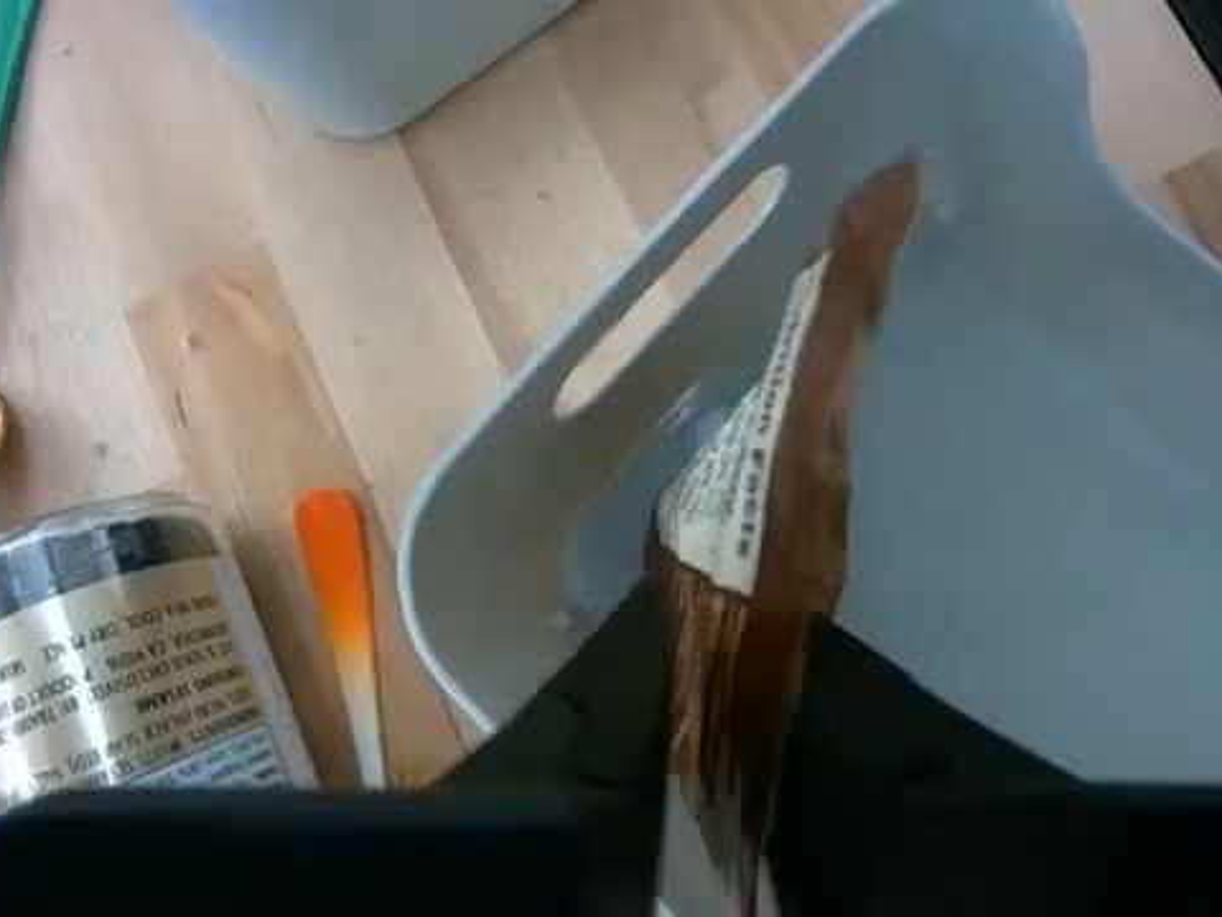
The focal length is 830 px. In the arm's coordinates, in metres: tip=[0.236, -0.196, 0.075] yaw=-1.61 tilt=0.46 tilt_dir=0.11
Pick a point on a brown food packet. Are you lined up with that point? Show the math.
Brown food packet: at (785, 485)
Going straight down, the gripper lands at: (698, 587)
Offset right in the picture ≈ 0.008 m
Offset up in the picture ≈ 0.014 m
Picture right, in the arm's axes = (cos(yaw), sin(yaw)) = (cos(-1.61), sin(-1.61)) = (-0.039, -0.999)
Picture up, in the arm's axes = (-sin(yaw), cos(yaw)) = (0.999, -0.039)
Move = offset right · picture right + offset up · picture up = 0.008 · (-0.039, -0.999) + 0.014 · (0.999, -0.039) = (0.014, -0.009) m
New position = tip + move = (0.236, -0.196) + (0.014, -0.009) = (0.250, -0.205) m
Distance to move = √(0.014² + (-0.009)²) = 0.017 m
Lined up (within 0.02 m)? 0.017 < 0.02, so yes
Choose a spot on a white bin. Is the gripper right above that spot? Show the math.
White bin: at (1078, 485)
Going straight down, the gripper lands at: (698, 587)
Offset right in the picture ≈ 0.087 m
Offset up in the picture ≈ 0.022 m
Picture right, in the arm's axes = (cos(yaw), sin(yaw)) = (cos(-1.61), sin(-1.61)) = (-0.039, -0.999)
Picture up, in the arm's axes = (-sin(yaw), cos(yaw)) = (0.999, -0.039)
Move = offset right · picture right + offset up · picture up = 0.087 · (-0.039, -0.999) + 0.022 · (0.999, -0.039) = (0.019, -0.088) m
New position = tip + move = (0.236, -0.196) + (0.019, -0.088) = (0.255, -0.284) m
Distance to move = √(0.019² + (-0.088)²) = 0.090 m
Lined up (within 0.02 m)? 0.090 ≥ 0.02, so no
